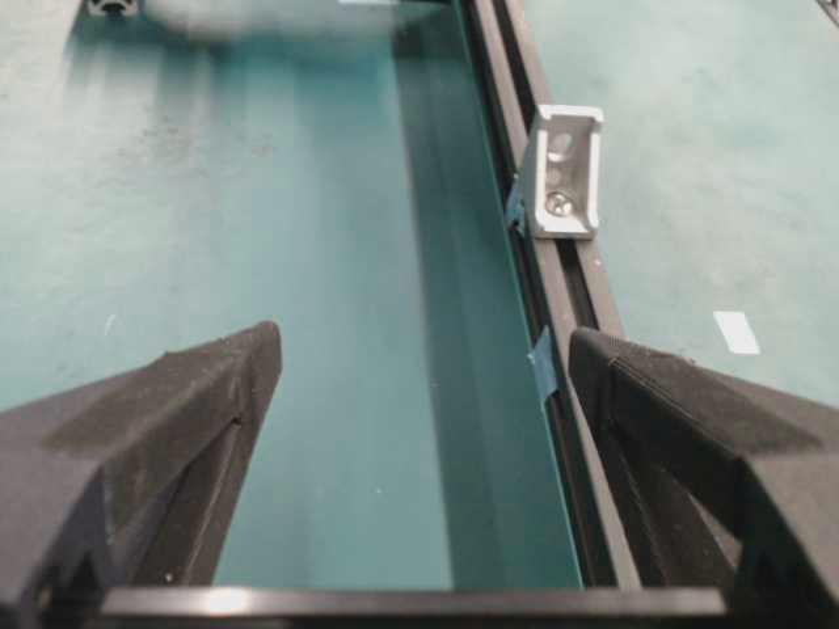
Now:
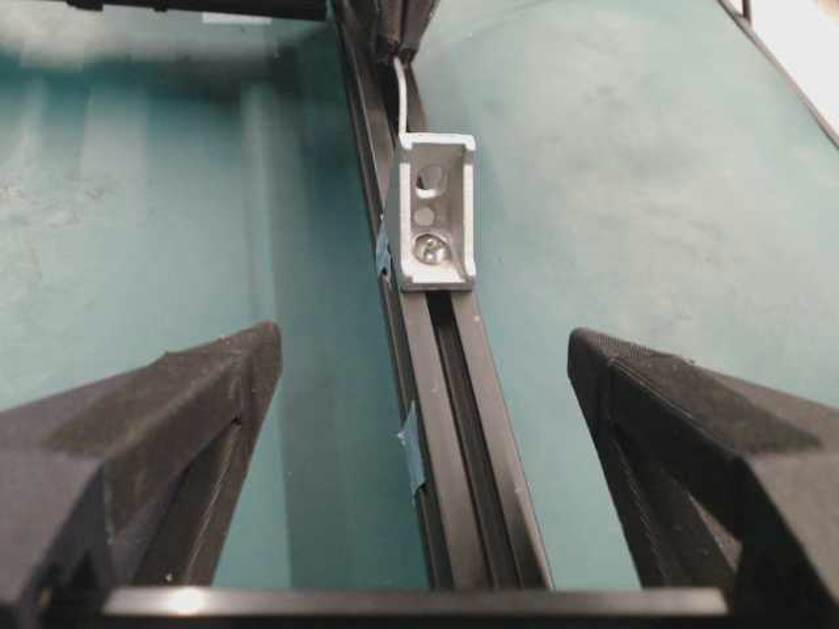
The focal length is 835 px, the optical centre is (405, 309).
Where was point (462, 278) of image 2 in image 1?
[585, 229]
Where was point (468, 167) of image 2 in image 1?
[595, 135]
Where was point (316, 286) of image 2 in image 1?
[449, 235]
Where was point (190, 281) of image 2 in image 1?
[344, 227]
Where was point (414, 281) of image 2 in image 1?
[546, 230]
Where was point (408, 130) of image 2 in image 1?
[534, 102]
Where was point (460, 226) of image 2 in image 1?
[585, 185]
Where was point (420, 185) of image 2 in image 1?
[551, 150]
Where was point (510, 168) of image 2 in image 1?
[615, 139]
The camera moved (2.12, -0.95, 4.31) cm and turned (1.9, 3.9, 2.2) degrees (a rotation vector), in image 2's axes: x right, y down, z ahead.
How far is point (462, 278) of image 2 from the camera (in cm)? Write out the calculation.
Match in image 1: (585, 229)
Lens distortion: small
With the camera's turn undone = (585, 229) rotated by (-1.9, -3.9, -2.2) degrees = (523, 252)
Shift in x = 523 − 462 = 61 px
Pixels from centre = 523 − 405 = 118 px
Depth = (focal length × move right − pixels from centre × move ahead) / shift = (835 × 2.12 − 118 × 4.31) / 61 = (1770.2 − 508.58) / 61 = 1261.62 / 61 = 20.7 cm
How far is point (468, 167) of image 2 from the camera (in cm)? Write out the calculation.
Match in image 1: (595, 135)
Lens distortion: small
With the camera's turn undone = (595, 135) rotated by (-1.9, -3.9, -2.2) degrees = (529, 160)
Shift in x = 529 − 468 = 61 px
Pixels from centre = 529 − 405 = 124 px
Depth = (focal length × move right − pixels from centre × move ahead) / shift = (835 × 2.12 − 124 × 4.31) / 61 = (1770.2 − 534.44) / 61 = 1235.76 / 61 = 20.3 cm
